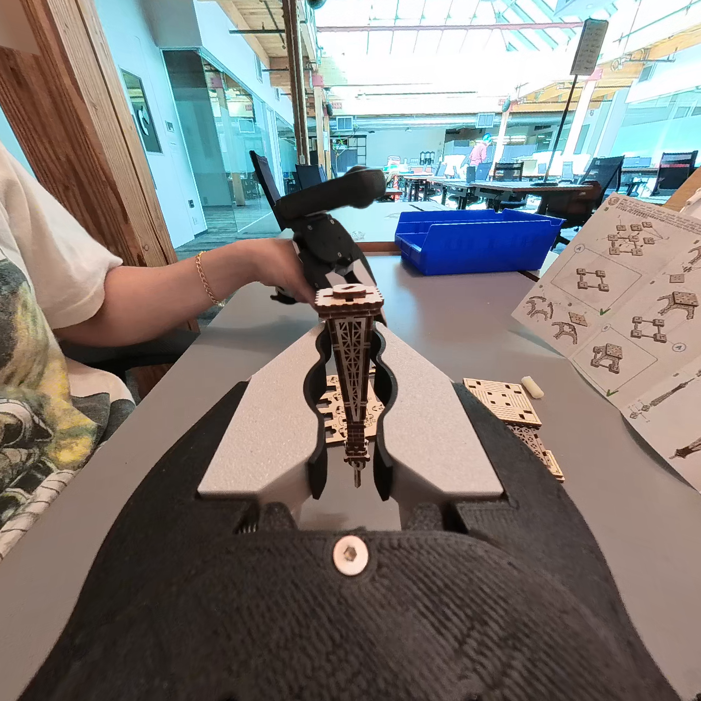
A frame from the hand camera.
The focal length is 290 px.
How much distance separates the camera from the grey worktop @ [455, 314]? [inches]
17.9
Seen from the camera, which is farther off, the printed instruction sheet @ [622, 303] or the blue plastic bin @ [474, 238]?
blue plastic bin
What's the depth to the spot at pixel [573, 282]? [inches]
13.5
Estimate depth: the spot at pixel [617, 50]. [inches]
180.0
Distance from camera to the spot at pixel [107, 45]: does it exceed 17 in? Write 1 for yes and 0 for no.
1
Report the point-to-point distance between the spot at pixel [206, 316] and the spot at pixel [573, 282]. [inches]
73.0
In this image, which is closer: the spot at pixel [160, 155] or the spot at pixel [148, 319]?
spot at pixel [148, 319]
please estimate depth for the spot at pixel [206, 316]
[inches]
70.8
